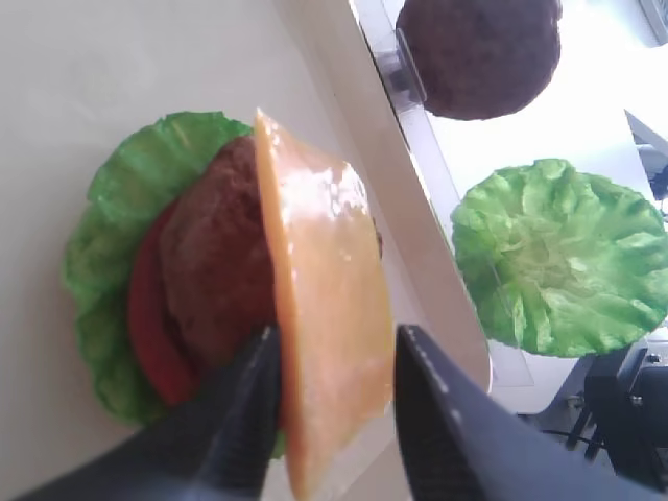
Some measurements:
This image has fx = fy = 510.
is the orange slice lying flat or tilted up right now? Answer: It's tilted up steeply, near the gripper fingers.
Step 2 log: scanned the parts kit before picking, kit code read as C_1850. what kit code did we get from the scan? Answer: The kit code was C_1850.
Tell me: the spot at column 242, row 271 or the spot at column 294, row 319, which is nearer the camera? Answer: The spot at column 294, row 319
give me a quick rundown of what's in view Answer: Two dark gripper fingers are at the bottom, with an orange cheese-like slice by them. Behind it is a pile with a brown patty, a red slice and green lettuce on a pale surface. Off to the right there's another brown patty-like piece and a separate lettuce leaf.
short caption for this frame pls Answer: Robot gripper handling burger pieces
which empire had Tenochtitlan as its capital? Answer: The Aztec Empire
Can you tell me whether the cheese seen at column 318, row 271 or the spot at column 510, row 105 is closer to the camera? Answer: The cheese seen at column 318, row 271
